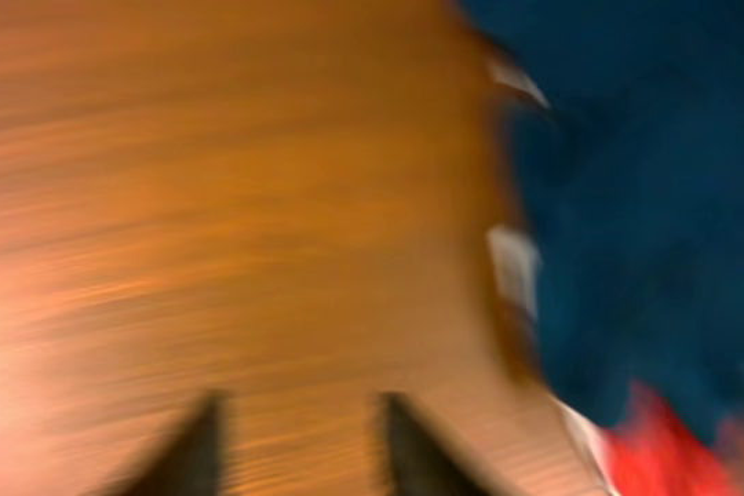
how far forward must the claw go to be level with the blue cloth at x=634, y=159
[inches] about 10.3 inches
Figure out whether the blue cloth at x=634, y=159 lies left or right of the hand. right
